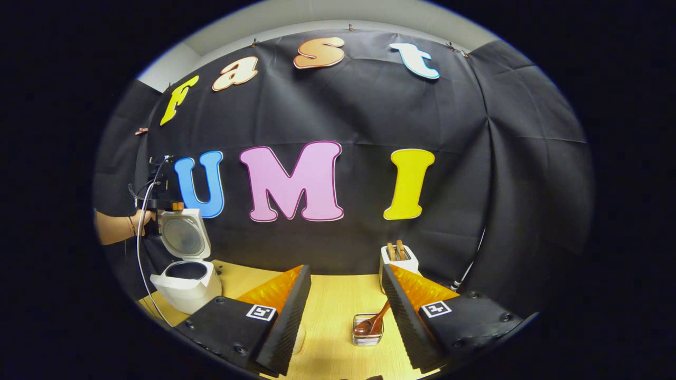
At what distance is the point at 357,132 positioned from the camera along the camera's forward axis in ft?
1.730

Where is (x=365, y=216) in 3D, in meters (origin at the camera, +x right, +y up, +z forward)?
(0.099, -0.091, 0.612)

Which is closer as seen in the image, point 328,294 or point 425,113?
point 425,113

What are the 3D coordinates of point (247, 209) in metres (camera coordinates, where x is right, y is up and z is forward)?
(-0.349, -0.066, 0.583)

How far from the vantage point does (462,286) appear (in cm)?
51.8

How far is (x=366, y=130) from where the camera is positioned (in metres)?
0.523

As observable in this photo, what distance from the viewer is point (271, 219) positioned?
60.2 centimetres

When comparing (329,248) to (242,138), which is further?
(329,248)

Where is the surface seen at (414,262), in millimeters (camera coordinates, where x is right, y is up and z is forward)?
(263, -262, 496)

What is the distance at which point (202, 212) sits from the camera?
569 mm

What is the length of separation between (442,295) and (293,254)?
2.250ft

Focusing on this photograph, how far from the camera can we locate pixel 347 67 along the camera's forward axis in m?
0.467

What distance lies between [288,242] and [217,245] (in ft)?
1.351

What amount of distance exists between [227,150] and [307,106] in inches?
13.69

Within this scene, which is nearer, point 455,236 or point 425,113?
point 425,113

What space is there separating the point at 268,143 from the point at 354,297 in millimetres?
710

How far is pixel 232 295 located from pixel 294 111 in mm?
860

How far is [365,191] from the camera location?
1.905 ft

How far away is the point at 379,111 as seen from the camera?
0.505 metres

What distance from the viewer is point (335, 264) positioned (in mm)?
688

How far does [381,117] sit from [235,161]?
545 millimetres
